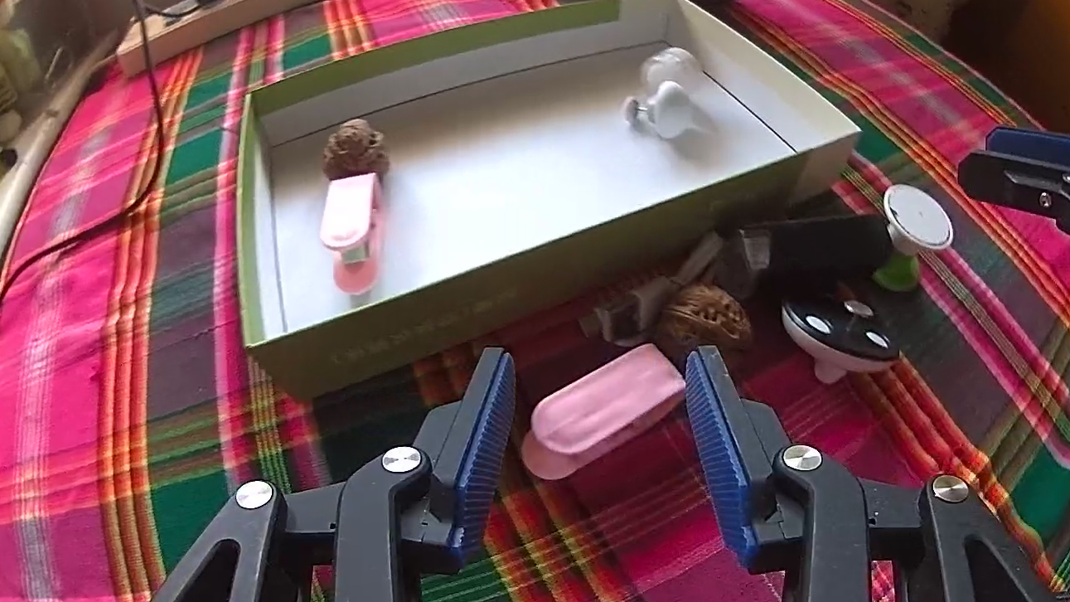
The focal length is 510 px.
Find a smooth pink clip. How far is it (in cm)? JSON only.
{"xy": [607, 410], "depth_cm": 12.5}
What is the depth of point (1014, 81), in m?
0.73
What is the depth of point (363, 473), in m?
0.07
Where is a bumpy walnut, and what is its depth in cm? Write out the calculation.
Location: (703, 318)
Endpoints: (657, 322), (747, 316)
Span in the image = √((747 − 657)² + (322 − 316)²) = 90 px
Actual span ≈ 2.8 cm
Distance from the camera = focal length × actual span ÷ span in the image = 510 × 2.8 ÷ 90 = 15.9 cm
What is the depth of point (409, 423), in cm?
14.0
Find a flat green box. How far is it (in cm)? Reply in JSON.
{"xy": [467, 314], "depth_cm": 14.7}
